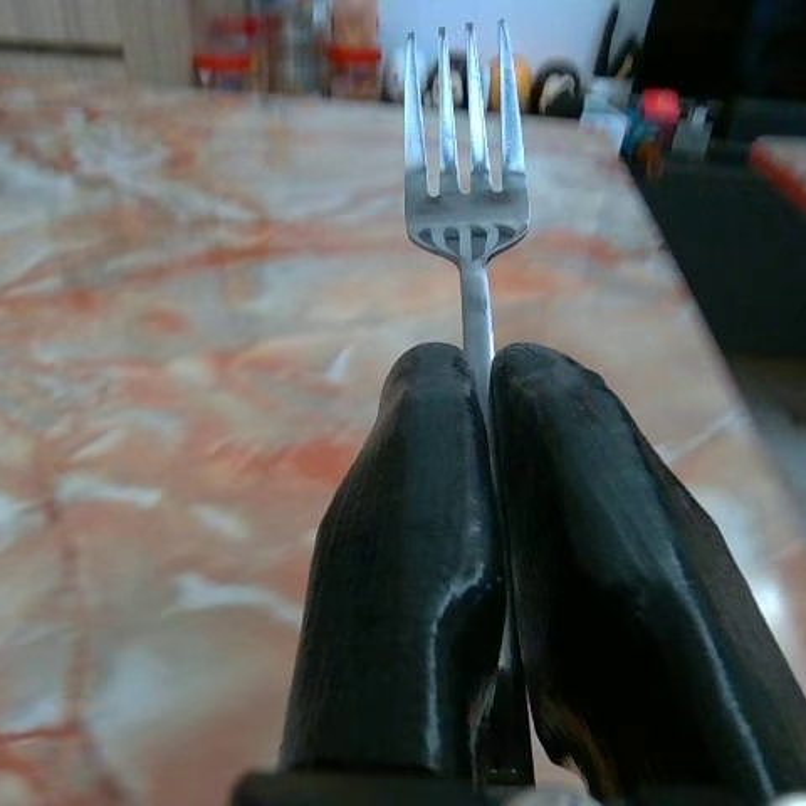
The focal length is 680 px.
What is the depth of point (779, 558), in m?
0.211
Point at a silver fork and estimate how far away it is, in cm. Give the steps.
Location: (464, 227)
Endpoints: (407, 224), (526, 224)
Apparent size = 526 - 407 = 119 px
True size ~ 2.3 cm
Distance = focal length * true size / apparent size = 680 * 2.3 / 119 = 13.1 cm
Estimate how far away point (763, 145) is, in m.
0.714
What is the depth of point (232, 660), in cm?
17.5
